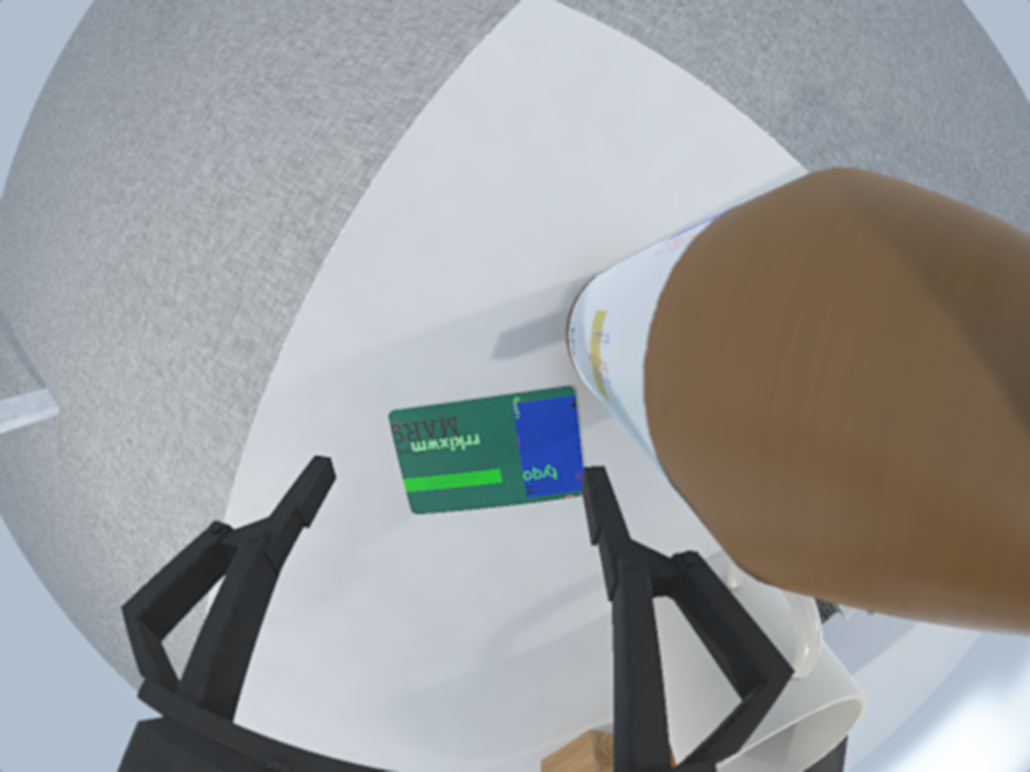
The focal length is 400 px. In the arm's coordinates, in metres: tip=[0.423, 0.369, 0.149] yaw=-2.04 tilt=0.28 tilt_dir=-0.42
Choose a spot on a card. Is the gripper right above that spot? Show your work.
Card: at (490, 451)
Going straight down, the gripper lands at: (471, 431)
Gap right in the image ≈ 0.009 m
Gap up in the image ≈ -0.009 m
Image right, in the arm's axes = (cos(yaw), sin(yaw)) = (cos(-2.04), sin(-2.04)) = (-0.452, -0.892)
Image up, in the arm's axes = (-sin(yaw), cos(yaw)) = (0.892, -0.452)
Move = gap right × image right + gap up × image up = 0.009 × (-0.452, -0.892) + (-0.009) × (0.892, -0.452) = (-0.012, -0.004) m
Goal = tip + move = (0.423, 0.369) + (-0.012, -0.004) = (0.411, 0.365) m
Length of the move = √((-0.012)² + (-0.004)²) = 0.013 m
Lined up (within 0.02 m)? 0.013 < 0.02, so yes
